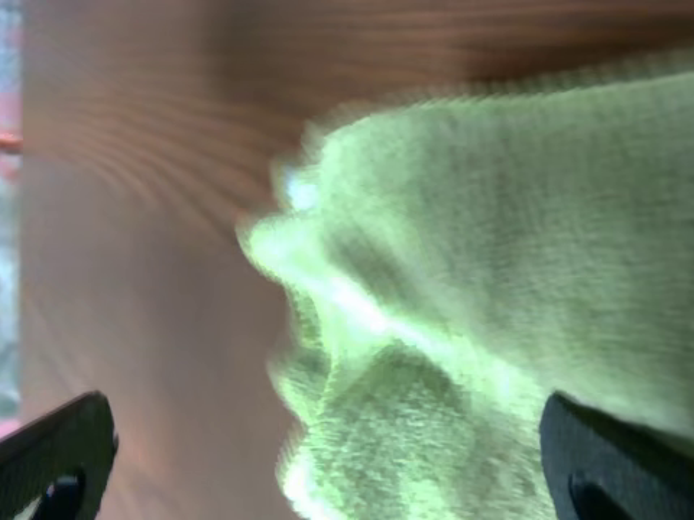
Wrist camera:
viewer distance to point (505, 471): 0.115m
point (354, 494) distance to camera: 0.130m
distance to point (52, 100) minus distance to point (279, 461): 0.273m
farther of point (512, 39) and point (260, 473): Point (260, 473)
